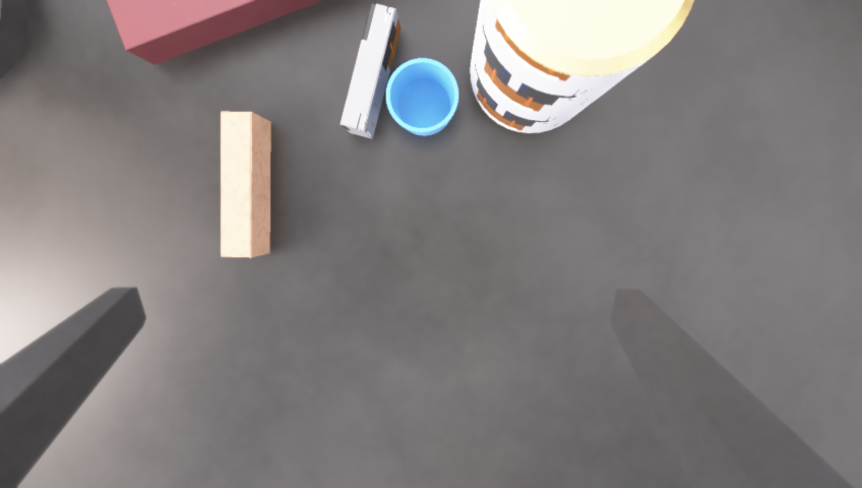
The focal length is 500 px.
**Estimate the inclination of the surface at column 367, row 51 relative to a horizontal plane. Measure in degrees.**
approximately 0°

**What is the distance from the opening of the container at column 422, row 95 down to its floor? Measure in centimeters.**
approximately 2.3 cm

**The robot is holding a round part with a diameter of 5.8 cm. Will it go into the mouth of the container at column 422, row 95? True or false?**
false

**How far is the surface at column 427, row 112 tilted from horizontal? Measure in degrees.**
approximately 0°

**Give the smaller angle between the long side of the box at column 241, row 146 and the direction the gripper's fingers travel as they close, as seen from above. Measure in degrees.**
approximately 89°

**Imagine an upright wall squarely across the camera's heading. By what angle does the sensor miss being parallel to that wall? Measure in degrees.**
approximately 86°

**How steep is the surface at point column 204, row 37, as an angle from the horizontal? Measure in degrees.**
approximately 90°

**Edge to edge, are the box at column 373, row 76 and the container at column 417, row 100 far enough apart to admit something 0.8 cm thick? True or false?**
false

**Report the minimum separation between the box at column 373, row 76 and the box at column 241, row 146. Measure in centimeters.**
approximately 4.5 cm

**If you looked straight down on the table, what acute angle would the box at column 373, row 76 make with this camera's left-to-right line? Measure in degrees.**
approximately 75°

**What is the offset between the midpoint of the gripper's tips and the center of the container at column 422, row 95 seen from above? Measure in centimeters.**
approximately 7.7 cm

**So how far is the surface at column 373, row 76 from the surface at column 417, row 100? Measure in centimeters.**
approximately 3.3 cm

